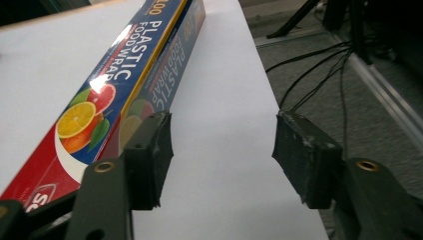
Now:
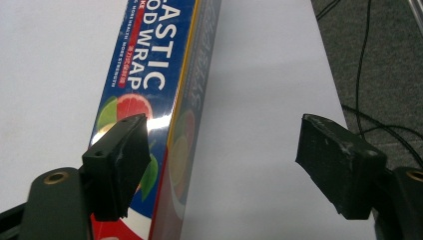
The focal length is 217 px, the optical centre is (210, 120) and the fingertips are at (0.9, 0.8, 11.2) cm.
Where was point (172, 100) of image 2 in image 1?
[133, 85]
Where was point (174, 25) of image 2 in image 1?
[145, 45]
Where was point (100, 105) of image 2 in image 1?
[77, 92]
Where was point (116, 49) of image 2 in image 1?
[101, 60]
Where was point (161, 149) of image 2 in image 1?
[114, 115]
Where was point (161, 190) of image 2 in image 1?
[107, 145]
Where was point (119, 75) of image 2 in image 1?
[98, 74]
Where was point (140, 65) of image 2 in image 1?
[115, 67]
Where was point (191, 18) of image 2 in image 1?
[158, 41]
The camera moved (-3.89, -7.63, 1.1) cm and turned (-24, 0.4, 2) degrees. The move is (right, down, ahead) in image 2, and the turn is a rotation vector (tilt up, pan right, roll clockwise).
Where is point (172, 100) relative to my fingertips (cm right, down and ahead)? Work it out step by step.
Match in image 1: (133, 85)
Lens distortion: small
Corrected for the turn = (133, 85) rotated by (24, -0.4, -2) degrees = (114, -18)
Shift in y = -18 − 100 = -118 px
Pixels from centre = -18 − 120 = -138 px
Depth = (focal length × move down − pixels from centre × move ahead) ÷ shift = (217 × (-7.63) − (-138) × 1.1) ÷ (-118) = (-1655.71 − (-151.8)) ÷ (-118) = -1503.91 ÷ (-118) = 12.7 cm
Right of the camera = (x − centre x) × depth ÷ focal length = (172 − 210) × 12.7 ÷ 217 = -2.2 cm
Down from the camera = (y − centre y) × depth ÷ focal length = (100 − 120) × 12.7 ÷ 217 = -1.2 cm
From the fingertips = (right, down, depth) − fingertips = (-2.2, -1.2, 12.7) − (0.9, 0.8, 11.2) = (-3.1, -2.0, 1.5) cm
Between the fingers? no
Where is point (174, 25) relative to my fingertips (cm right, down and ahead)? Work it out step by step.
Match in image 1: (145, 45)
Lens distortion: small
Corrected for the turn = (145, 45) rotated by (24, -0.4, -2) degrees = (119, -80)
Shift in y = -80 − 25 = -105 px
Pixels from centre = -80 − 120 = -200 px
Depth = (focal length × move down − pixels from centre × move ahead) ÷ shift = (217 × (-7.63) − (-200) × 1.1) ÷ (-105) = (-1655.71 − (-220)) ÷ (-105) = -1435.71 ÷ (-105) = 13.7 cm
Right of the camera = (x − centre x) × depth ÷ focal length = (174 − 210) × 13.7 ÷ 217 = -2.3 cm
Down from the camera = (y − centre y) × depth ÷ focal length = (25 − 120) × 13.7 ÷ 217 = -6.0 cm
From the fingertips = (right, down, depth) − fingertips = (-2.3, -6.0, 13.7) − (0.9, 0.8, 11.2) = (-3.2, -6.8, 2.5) cm
Between the fingers? no
